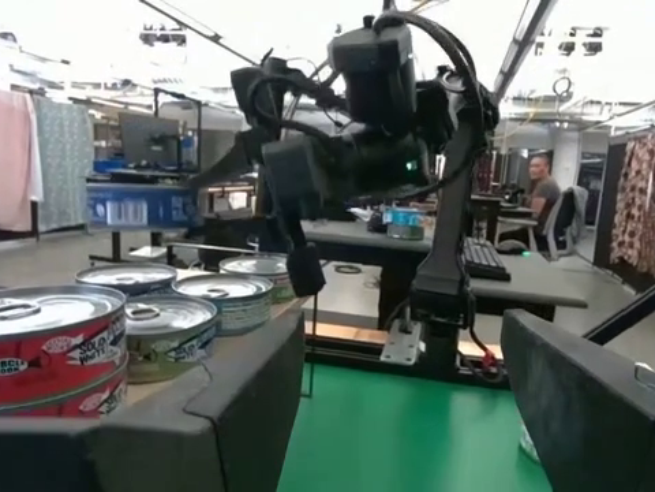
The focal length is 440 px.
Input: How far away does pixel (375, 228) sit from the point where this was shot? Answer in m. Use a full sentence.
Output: Relative to the camera, pixel (375, 228) sits at a depth of 1.054 m.
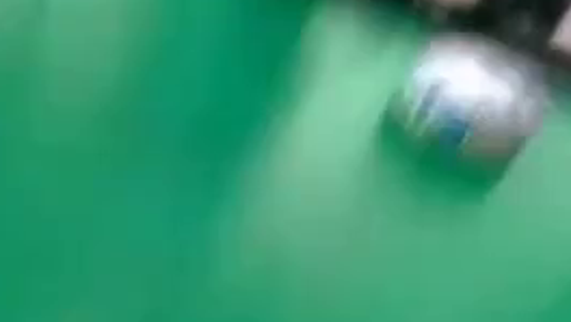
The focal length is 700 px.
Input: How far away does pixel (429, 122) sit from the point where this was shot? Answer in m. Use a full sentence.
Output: Relative to the camera, pixel (429, 122) sits at a depth of 0.416 m.
